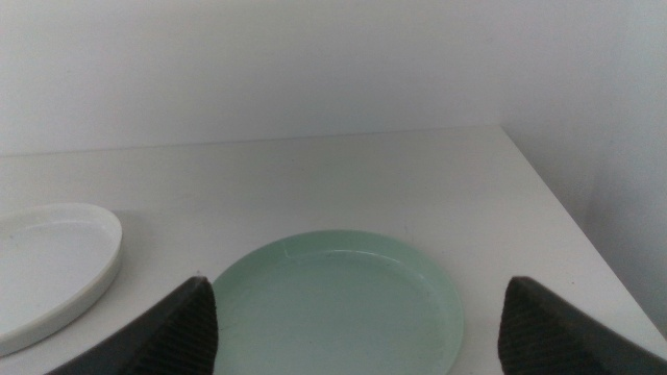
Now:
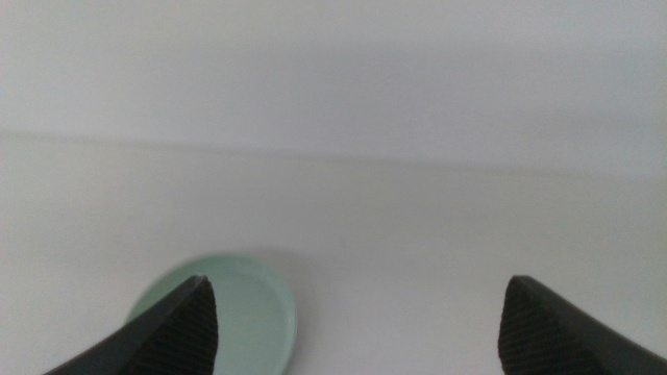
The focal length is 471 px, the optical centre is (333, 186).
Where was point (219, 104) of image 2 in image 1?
[49, 73]
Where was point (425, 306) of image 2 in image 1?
[274, 219]
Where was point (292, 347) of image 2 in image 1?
[110, 264]
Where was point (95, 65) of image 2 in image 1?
out of view
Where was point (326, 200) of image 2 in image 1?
[170, 161]
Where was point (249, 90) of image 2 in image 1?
[82, 50]
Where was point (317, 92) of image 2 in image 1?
[155, 46]
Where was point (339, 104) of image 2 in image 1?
[180, 60]
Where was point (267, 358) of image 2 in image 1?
[76, 282]
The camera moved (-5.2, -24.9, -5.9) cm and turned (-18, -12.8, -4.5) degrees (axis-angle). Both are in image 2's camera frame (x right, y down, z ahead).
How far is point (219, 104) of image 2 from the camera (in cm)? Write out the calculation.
Same point in image 1: (49, 73)
Lens distortion: small
Without the rotation = (49, 73) rotated by (18, 12.8, 4.5) degrees = (166, -100)
Disparity in y = -100 - 104 = -204 px
Pixels from centre = -100 - 186 = -286 px
Depth = (focal length * move down - pixels from centre * move ahead) / disparity = (471 * (-24.9) - (-286) * (-5.9)) / (-204) = (-11727.9 - 1687.4) / (-204) = -13415.3 / (-204) = 65.8 cm
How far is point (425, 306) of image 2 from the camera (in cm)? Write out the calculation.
Same point in image 1: (274, 219)
Lens distortion: small
Without the rotation = (274, 219) rotated by (18, 12.8, 4.5) degrees = (384, 68)
Disparity in y = 68 - 306 = -238 px
Pixels from centre = 68 - 186 = -118 px
Depth = (focal length * move down - pixels from centre * move ahead) / disparity = (471 * (-24.9) - (-118) * (-5.9)) / (-238) = (-11727.9 - 696.2) / (-238) = -12424.1 / (-238) = 52.2 cm
